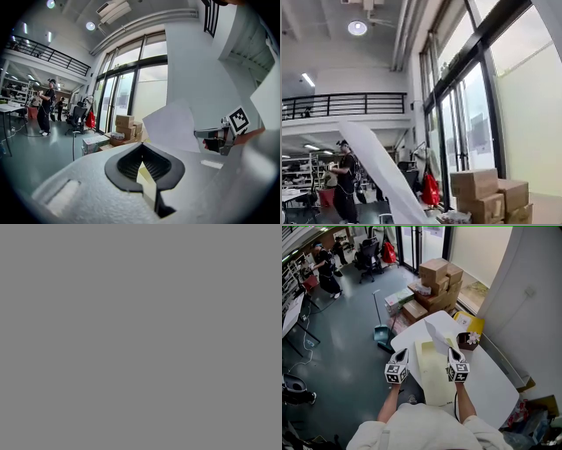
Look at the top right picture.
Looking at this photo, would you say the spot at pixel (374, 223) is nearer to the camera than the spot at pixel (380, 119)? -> Yes
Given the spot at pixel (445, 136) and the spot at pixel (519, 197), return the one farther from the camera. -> spot at pixel (445, 136)
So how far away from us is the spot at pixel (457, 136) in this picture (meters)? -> 2.4
